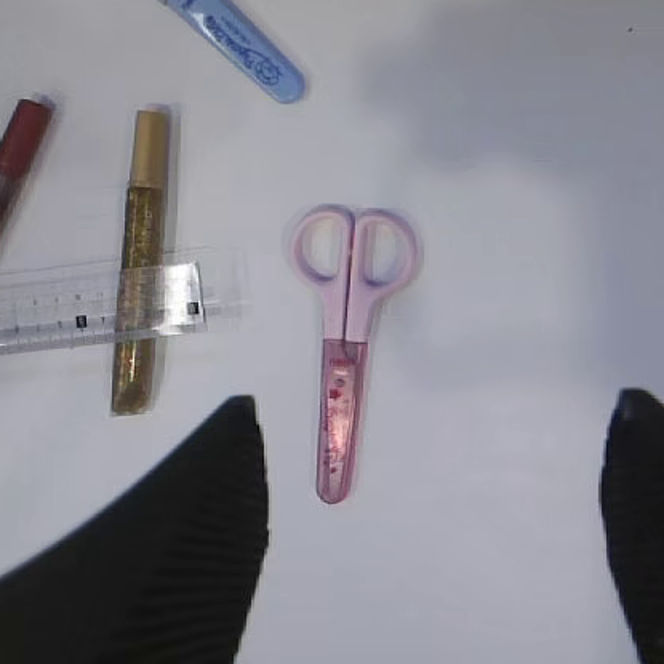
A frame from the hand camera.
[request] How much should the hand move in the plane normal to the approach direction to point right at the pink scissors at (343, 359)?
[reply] left by 3.3 cm, down by 10.3 cm
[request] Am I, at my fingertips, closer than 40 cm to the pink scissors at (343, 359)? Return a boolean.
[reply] true
